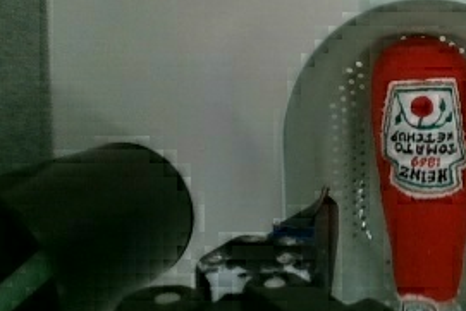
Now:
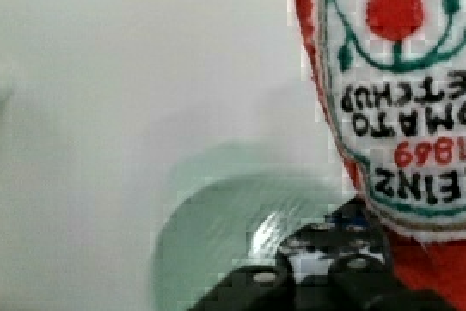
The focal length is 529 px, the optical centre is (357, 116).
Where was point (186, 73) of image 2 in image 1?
out of view
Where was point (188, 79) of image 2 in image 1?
out of view
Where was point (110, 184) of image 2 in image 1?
out of view
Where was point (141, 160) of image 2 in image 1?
out of view
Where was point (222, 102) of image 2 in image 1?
out of view
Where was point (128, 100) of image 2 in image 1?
out of view
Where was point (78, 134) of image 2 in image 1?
out of view
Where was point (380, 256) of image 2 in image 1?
on the gripper
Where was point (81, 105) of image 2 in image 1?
out of view
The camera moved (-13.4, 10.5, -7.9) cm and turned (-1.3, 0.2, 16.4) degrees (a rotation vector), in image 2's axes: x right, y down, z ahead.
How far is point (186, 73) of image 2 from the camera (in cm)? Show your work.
Same point in image 1: out of view, so can't triangulate
Depth by eye ≈ 40.8 cm
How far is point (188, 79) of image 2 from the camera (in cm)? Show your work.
Same point in image 1: out of view, so can't triangulate
Depth by eye ≈ 40.8 cm
